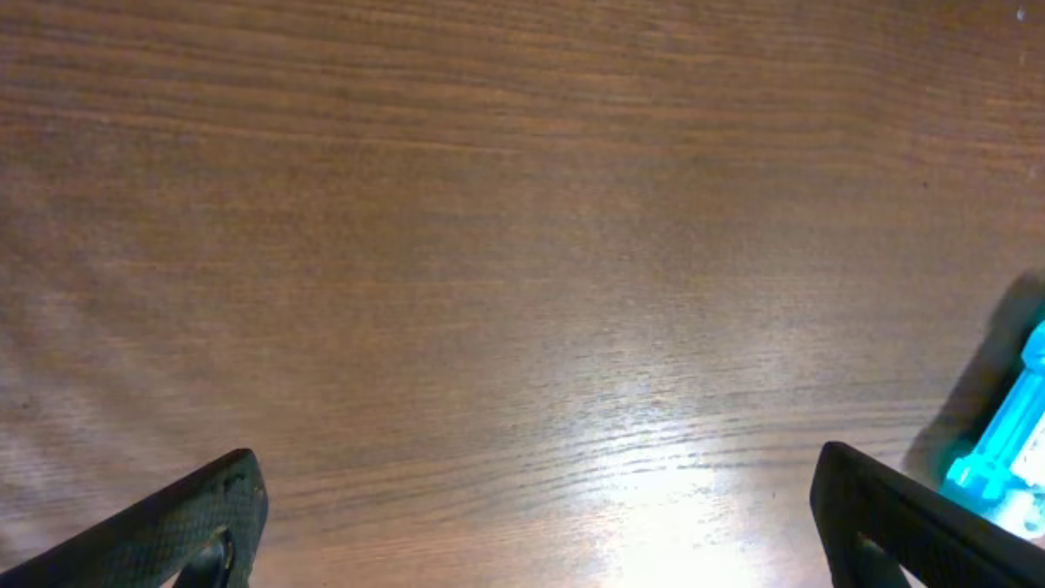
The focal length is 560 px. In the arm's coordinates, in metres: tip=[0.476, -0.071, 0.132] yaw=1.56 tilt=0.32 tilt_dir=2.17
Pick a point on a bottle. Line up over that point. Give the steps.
Bottle: at (1006, 482)
Going straight down, the gripper lands at: (448, 271)
Error right in the picture ≈ 0.317 m
Error up in the picture ≈ -0.140 m
Picture right, in the arm's axes = (cos(yaw), sin(yaw)) = (cos(1.56), sin(1.56)) = (0.011, 1.000)
Picture up, in the arm's axes = (-sin(yaw), cos(yaw)) = (-1.000, 0.011)
Move = error right × picture right + error up × picture up = 0.317 × (0.011, 1.000) + (-0.140) × (-1.000, 0.011) = (0.143, 0.315) m
Target = tip + move = (0.476, -0.071) + (0.143, 0.315) = (0.619, 0.244) m
Length of the move = √(0.143² + 0.315²) = 0.346 m
Lined up before the move (within 0.02 m)? 0.346 ≥ 0.02, so no
